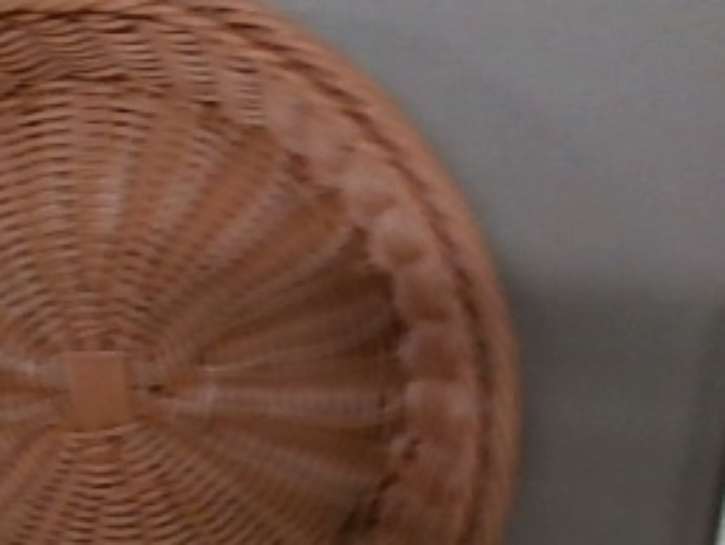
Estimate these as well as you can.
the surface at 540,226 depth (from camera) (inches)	15.4
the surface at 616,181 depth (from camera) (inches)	15.3
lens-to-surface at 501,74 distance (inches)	15.1
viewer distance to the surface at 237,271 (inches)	15.4
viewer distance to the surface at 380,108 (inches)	13.0
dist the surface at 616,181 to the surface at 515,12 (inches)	2.6
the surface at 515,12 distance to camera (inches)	15.0
